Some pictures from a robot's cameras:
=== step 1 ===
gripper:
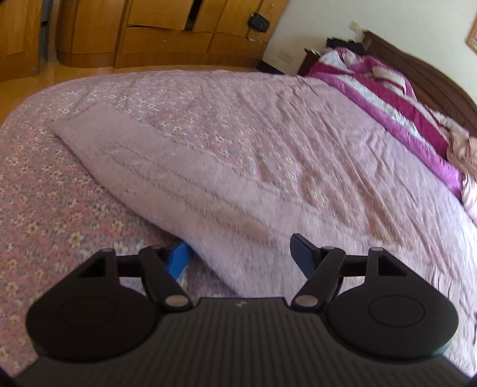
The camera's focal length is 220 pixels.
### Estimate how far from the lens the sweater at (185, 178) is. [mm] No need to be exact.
198

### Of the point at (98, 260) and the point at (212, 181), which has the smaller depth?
point at (98, 260)

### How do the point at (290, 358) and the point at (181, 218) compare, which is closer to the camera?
point at (290, 358)

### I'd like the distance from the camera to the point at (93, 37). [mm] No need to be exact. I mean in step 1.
1017

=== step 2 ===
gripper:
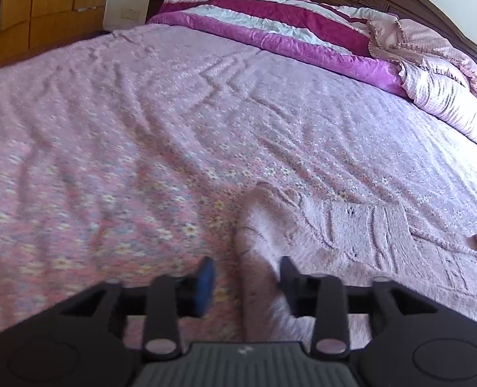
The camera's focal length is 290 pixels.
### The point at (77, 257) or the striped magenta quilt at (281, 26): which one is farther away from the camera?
striped magenta quilt at (281, 26)

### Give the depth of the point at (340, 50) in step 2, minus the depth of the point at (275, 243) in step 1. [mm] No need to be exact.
982

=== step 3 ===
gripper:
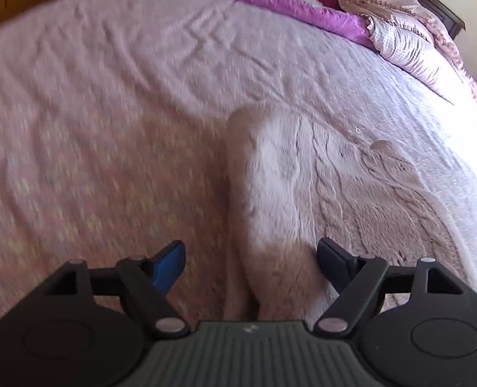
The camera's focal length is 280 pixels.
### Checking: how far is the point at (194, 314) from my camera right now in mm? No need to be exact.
156

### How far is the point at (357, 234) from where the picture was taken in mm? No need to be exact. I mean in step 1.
243

